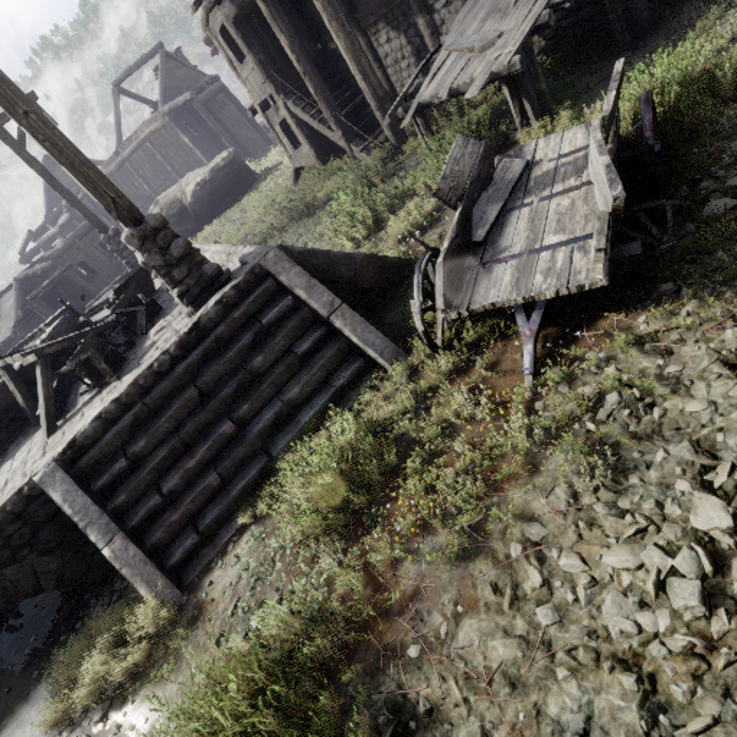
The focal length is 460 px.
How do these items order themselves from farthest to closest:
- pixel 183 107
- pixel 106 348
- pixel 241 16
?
1. pixel 183 107
2. pixel 241 16
3. pixel 106 348

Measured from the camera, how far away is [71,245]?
25.0 meters

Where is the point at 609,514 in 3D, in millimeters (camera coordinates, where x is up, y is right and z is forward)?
(-966, 1585, 2914)

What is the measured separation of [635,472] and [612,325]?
155 cm

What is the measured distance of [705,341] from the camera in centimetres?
342

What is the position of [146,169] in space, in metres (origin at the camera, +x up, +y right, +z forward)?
(13.08, -14.74, 32.37)

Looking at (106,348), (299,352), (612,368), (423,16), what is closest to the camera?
(612,368)

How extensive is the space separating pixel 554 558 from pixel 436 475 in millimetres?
1254

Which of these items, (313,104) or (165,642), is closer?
(165,642)

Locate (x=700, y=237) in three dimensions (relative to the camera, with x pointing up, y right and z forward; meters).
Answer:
(1.18, 3.03, 4.20)

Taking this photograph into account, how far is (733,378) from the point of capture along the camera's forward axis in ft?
10.2

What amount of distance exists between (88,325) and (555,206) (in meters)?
9.06

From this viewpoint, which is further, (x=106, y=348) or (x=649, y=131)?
(x=106, y=348)

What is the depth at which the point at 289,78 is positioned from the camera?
14.9 m

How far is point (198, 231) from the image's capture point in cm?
2546

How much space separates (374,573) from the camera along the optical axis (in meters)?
3.54

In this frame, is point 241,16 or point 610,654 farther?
point 241,16

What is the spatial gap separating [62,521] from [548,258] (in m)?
6.24

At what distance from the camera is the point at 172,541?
527 centimetres

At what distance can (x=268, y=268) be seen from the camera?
6066 millimetres

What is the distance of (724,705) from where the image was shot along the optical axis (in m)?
2.01

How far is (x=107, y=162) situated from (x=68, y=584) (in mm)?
34138

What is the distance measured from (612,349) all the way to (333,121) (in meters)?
12.2
